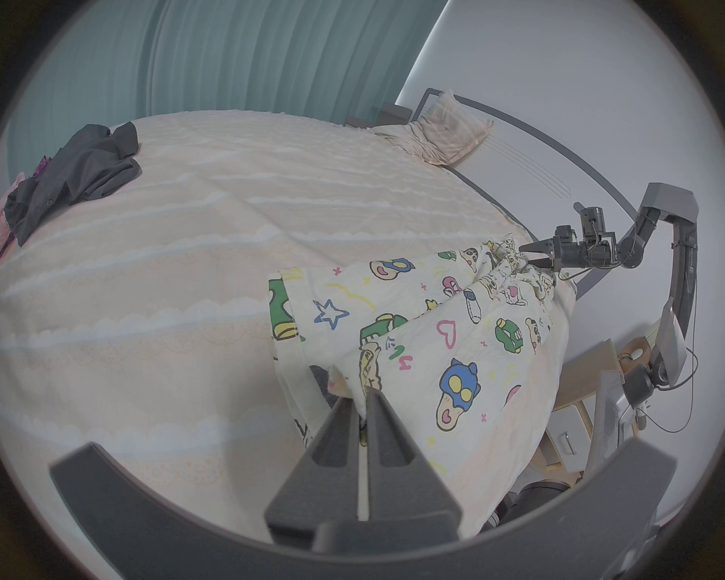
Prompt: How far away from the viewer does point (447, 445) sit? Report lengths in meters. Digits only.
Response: 0.100

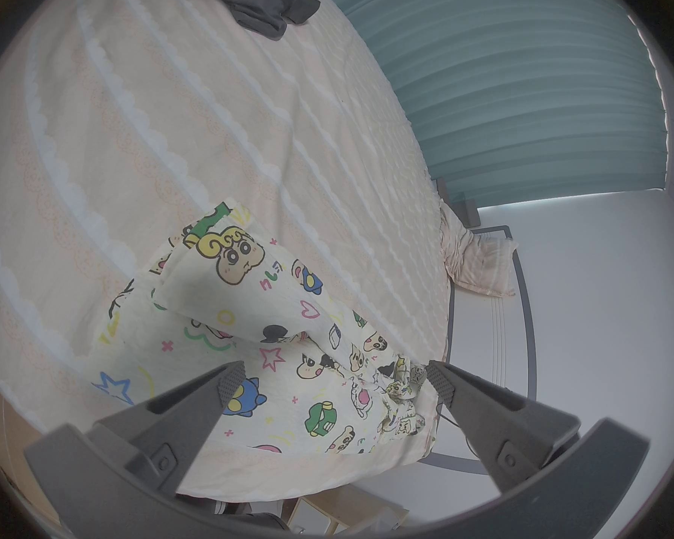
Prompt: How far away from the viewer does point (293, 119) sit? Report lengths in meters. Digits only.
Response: 0.221

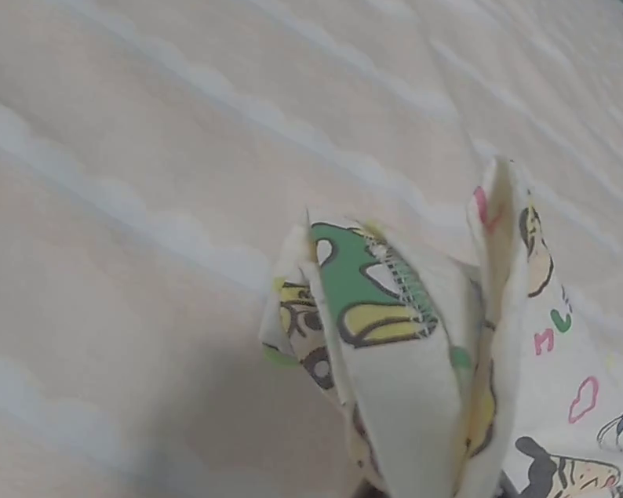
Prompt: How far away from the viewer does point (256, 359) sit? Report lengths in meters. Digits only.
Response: 0.155

